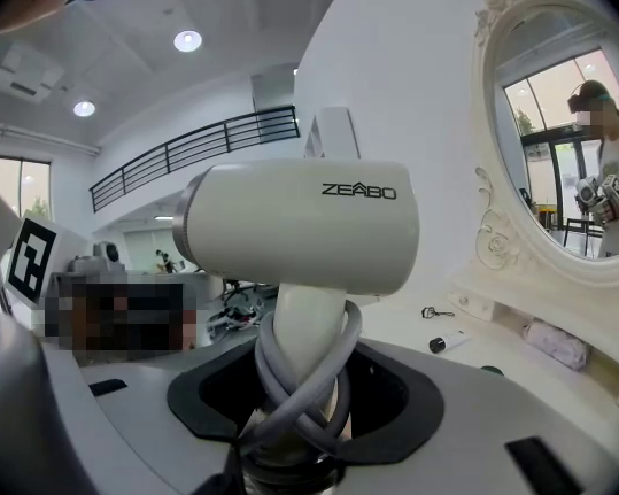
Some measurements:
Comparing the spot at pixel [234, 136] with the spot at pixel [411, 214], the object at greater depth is the spot at pixel [234, 136].
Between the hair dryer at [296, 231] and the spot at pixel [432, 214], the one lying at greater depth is the spot at pixel [432, 214].
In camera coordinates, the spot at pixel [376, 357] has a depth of 6.8 centimetres.
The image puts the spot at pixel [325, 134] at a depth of 113.8 centimetres.
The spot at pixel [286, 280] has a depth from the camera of 8.9 centimetres.
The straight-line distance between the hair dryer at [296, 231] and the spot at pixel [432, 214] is 78.1 centimetres.
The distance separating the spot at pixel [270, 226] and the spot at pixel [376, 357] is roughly 7.8 centimetres.
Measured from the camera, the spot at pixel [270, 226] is 8.2 centimetres away.
